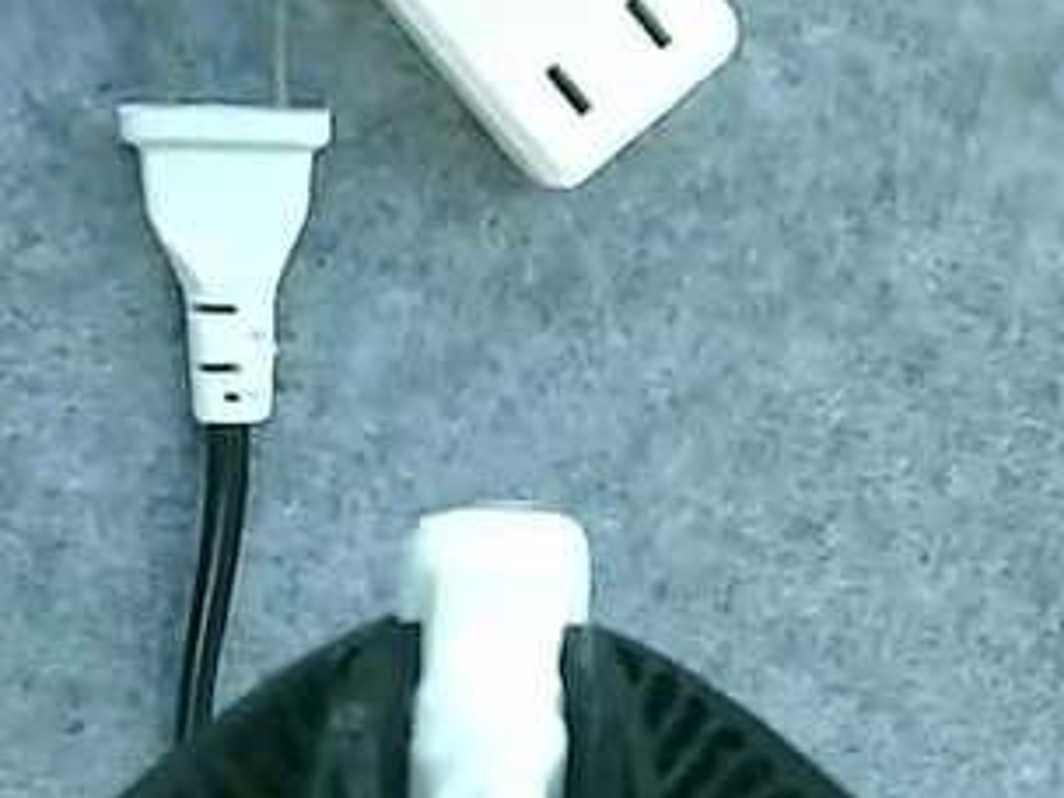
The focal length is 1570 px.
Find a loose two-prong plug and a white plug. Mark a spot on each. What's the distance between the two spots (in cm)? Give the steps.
Loose two-prong plug: at (225, 225), depth ≈ 18.8 cm
White plug: at (491, 593), depth ≈ 12.5 cm
Offset in the image plane ≈ 5.0 cm
Depth offset = 18.8 - 12.5 = 6.3 cm
Straight-line distance = sqrt(offset in the image plane^2 + depth offset^2) = sqrt(5.0^2 + 6.3^2) = 8.0 cm
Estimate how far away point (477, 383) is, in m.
0.208
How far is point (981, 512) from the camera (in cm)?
22.7
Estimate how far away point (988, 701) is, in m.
0.233
